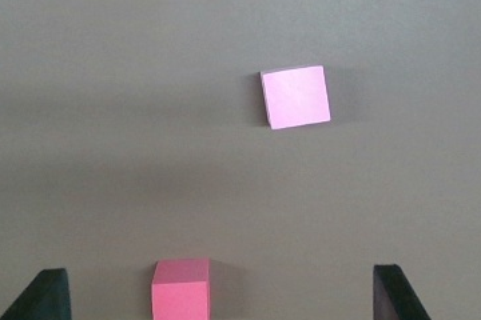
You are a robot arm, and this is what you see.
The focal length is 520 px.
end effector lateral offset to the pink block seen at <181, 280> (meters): left 0.068
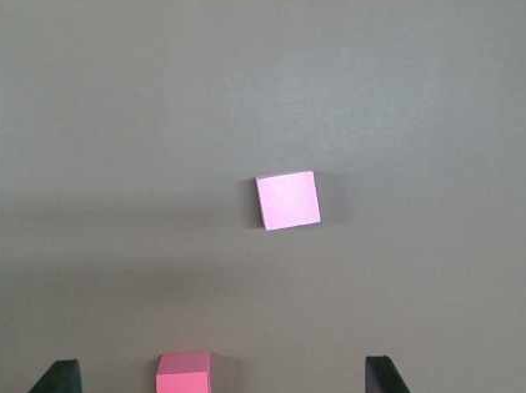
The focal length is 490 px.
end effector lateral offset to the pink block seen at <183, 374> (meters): left 0.071
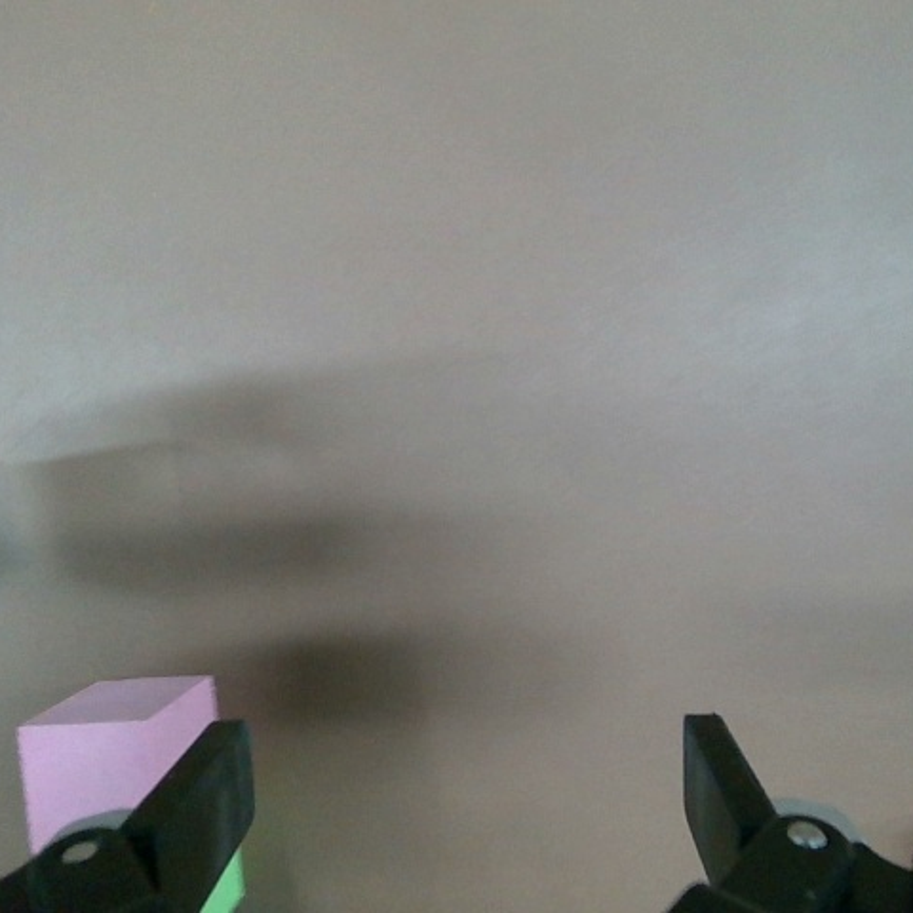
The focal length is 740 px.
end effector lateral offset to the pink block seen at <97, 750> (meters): left 0.169
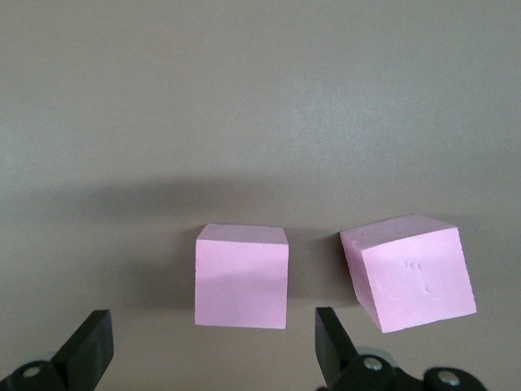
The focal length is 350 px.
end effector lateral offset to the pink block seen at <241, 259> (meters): right 0.014
